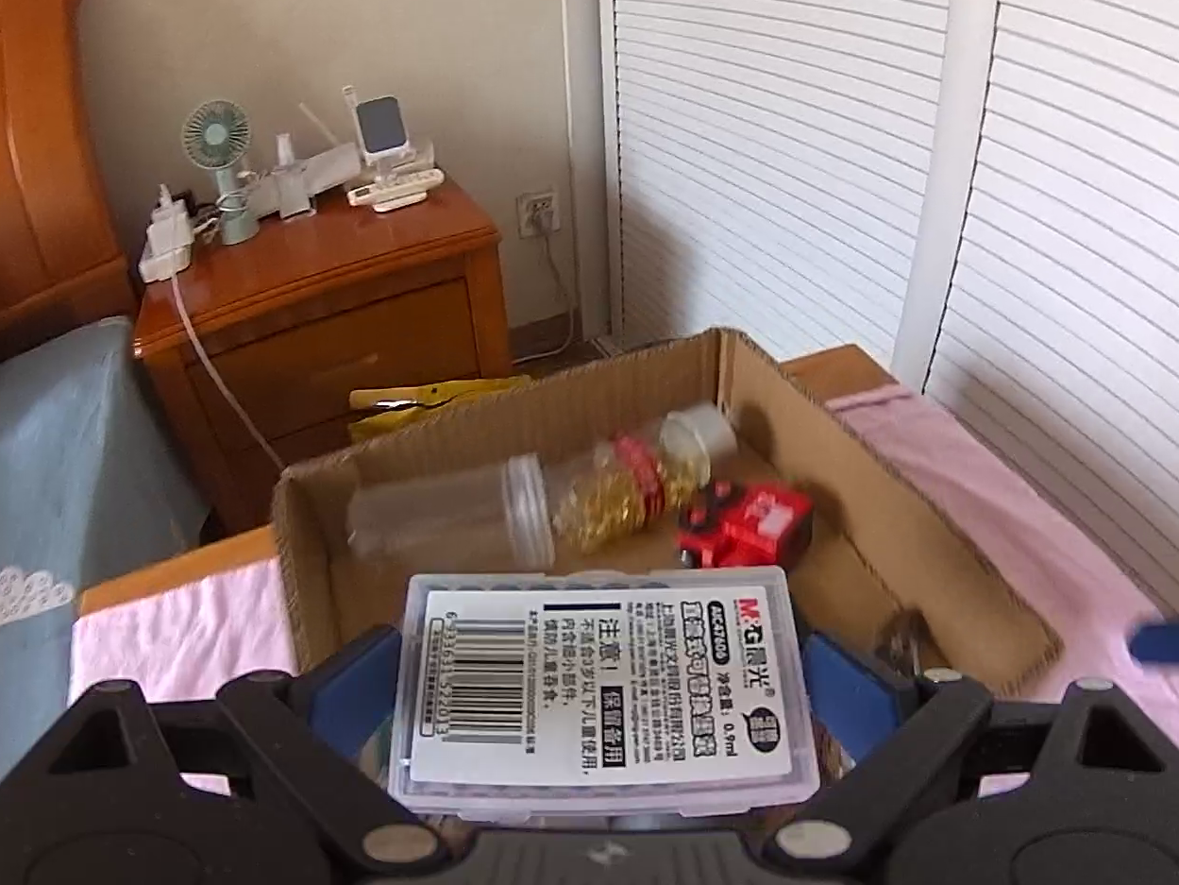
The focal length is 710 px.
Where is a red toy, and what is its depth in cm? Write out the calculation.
Location: (737, 522)
Endpoints: (678, 523), (812, 525)
Apparent size = √((812 - 678)² + (525 - 523)²) = 134 px
Actual size ≈ 6.2 cm
Depth = focal length · actual size / apparent size = 710 · 6.2 / 134 = 32.9 cm
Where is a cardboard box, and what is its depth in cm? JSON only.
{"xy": [884, 549], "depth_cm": 30.4}
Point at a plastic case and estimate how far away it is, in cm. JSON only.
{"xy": [764, 774], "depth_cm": 12.2}
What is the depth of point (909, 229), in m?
0.659
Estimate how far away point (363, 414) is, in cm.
90.3
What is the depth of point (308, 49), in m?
0.896
